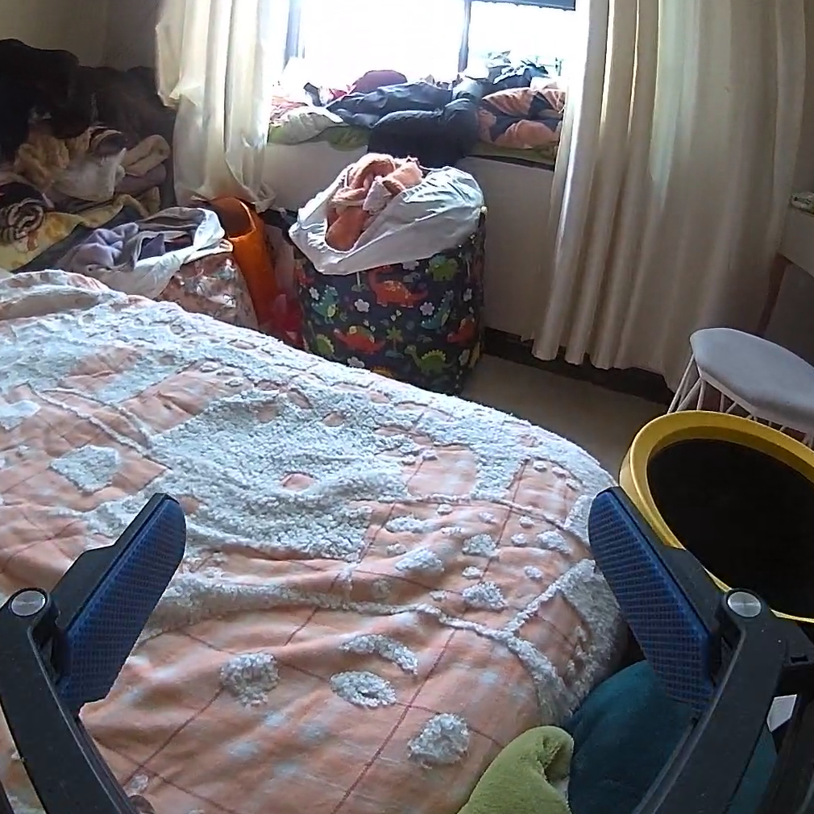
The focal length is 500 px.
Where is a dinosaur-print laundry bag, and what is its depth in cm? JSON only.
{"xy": [405, 320], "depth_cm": 124.0}
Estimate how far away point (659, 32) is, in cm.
92.6
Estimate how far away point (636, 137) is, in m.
1.07
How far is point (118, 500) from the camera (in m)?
0.29
